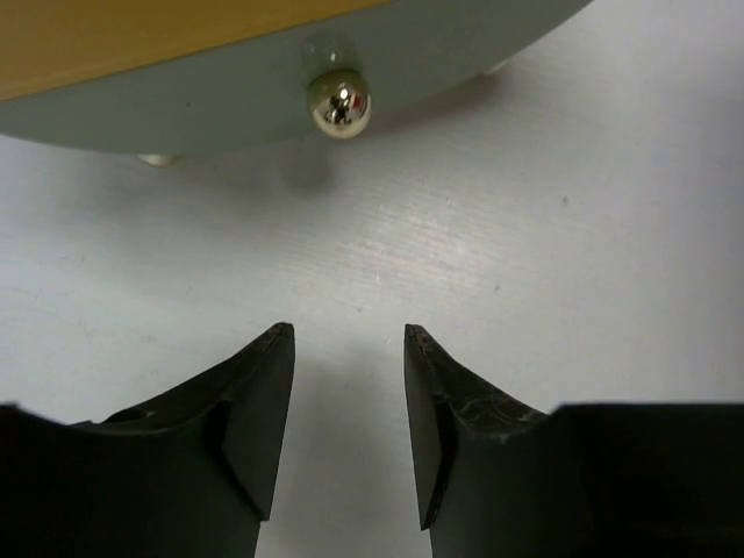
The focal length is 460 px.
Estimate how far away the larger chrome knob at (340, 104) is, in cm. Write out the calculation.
Physical span ≈ 2.1 cm
Opposite edges: (340, 71), (340, 137)
Apparent span = 137 − 71 = 66 px
Distance = focal length × physical span ÷ apparent span = 460 × 2.1 ÷ 66 = 14.6 cm
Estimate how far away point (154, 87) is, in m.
0.130
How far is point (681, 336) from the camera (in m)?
0.214
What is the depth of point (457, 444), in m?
0.061
